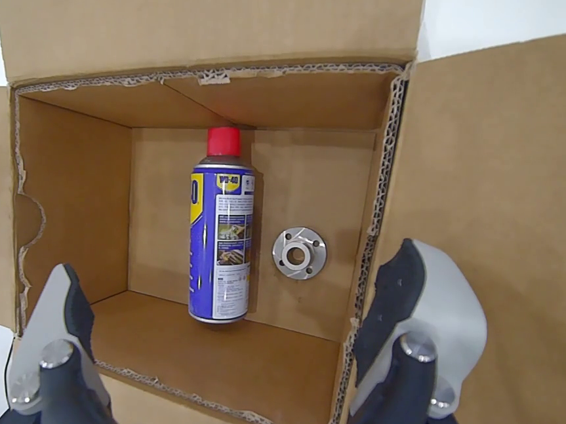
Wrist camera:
Lengthwise, the spray can comes in at around 0.194 meters.
The real-world width of the small round metal flange is close to 0.059 meters.
For the spray can, the width is 0.063 meters.
Straight-line distance, the spray can at [223, 240] to the open box at [70, 230]: 0.167 meters.
The photo places the small round metal flange at a depth of 0.335 meters.
From the lens, the open box is about 0.334 meters away.
